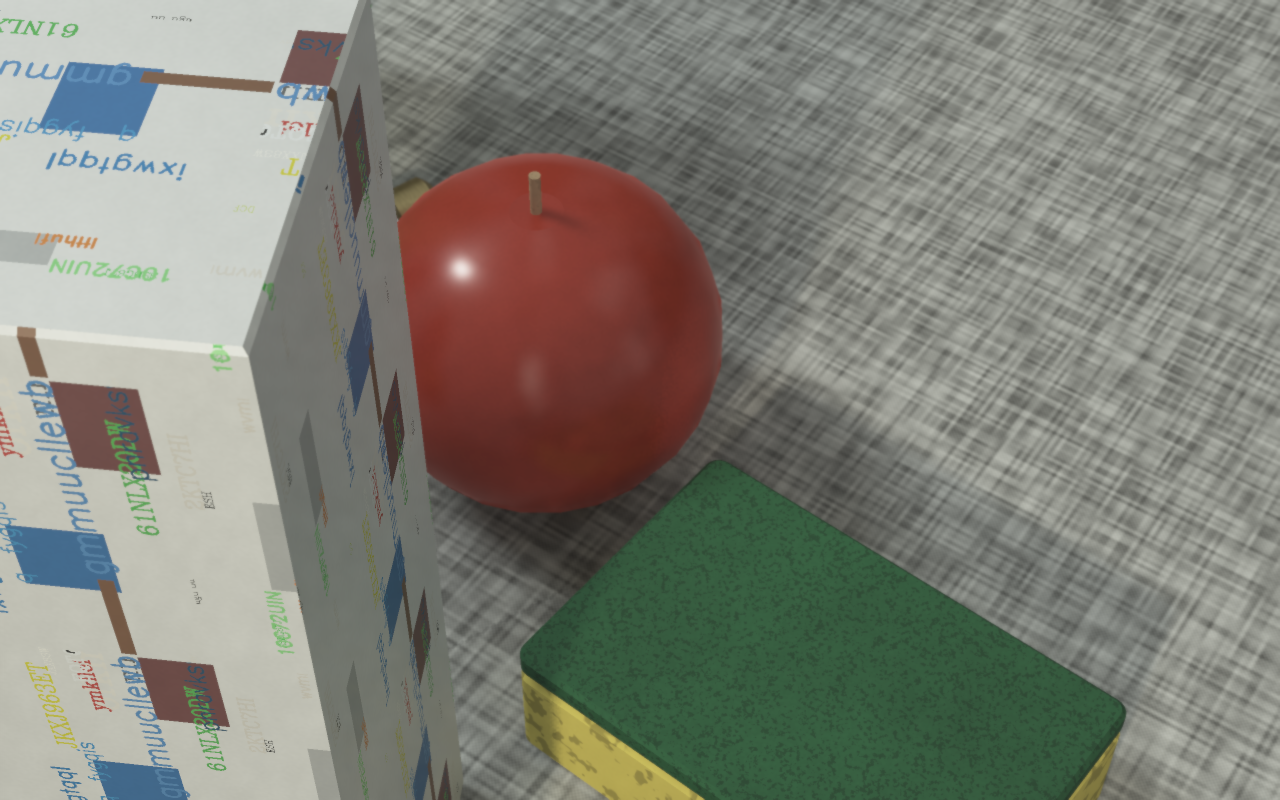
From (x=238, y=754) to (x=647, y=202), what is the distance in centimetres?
18.6

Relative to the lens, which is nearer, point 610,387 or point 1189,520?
point 610,387

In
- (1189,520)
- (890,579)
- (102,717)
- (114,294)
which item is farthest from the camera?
(1189,520)

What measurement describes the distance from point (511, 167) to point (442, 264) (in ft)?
0.10

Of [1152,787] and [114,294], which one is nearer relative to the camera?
[114,294]

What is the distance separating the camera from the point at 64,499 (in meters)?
0.26

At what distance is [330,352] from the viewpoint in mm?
272

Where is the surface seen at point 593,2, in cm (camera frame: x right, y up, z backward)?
(-1.4, 11.7, -60.2)

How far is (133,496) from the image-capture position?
254 millimetres

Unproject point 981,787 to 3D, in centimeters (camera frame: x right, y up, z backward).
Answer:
(6.5, -7.4, -39.2)

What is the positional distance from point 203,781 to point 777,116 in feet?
1.03

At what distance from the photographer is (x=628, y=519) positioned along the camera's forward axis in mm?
476

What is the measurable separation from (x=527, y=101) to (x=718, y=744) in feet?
0.77

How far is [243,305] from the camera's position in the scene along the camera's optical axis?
23.6 cm

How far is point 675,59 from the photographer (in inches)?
23.03

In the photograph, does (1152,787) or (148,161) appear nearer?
(148,161)

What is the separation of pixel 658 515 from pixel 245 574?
18.0 centimetres

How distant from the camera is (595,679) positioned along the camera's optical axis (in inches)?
16.04

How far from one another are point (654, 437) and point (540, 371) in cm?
3.3

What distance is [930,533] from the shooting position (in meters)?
0.47

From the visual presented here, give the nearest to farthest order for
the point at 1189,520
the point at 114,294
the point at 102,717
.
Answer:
the point at 114,294, the point at 102,717, the point at 1189,520

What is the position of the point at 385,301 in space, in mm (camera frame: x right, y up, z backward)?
(-38, 15, -304)

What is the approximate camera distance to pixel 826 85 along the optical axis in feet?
1.90
